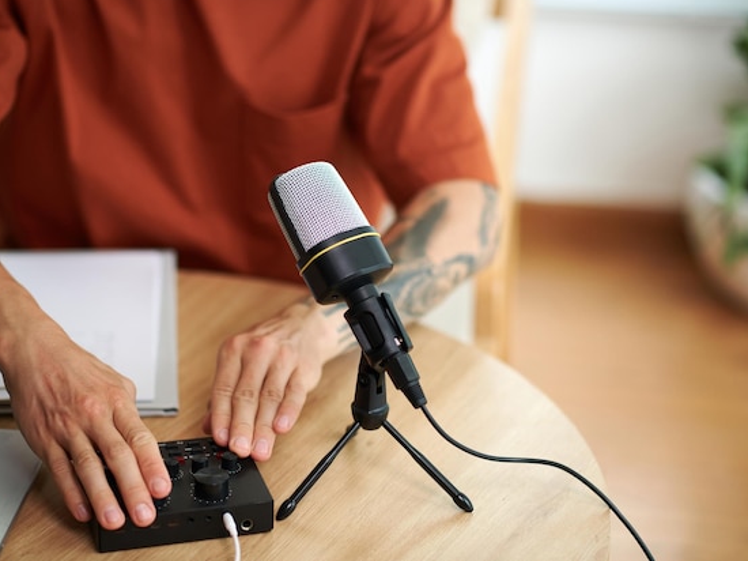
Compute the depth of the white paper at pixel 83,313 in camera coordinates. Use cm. 134.4cm
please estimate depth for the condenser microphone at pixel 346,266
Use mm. 1044mm
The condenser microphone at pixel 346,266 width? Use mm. 56mm
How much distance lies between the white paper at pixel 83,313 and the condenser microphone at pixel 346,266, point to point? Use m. 0.373m
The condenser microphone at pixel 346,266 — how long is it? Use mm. 176mm
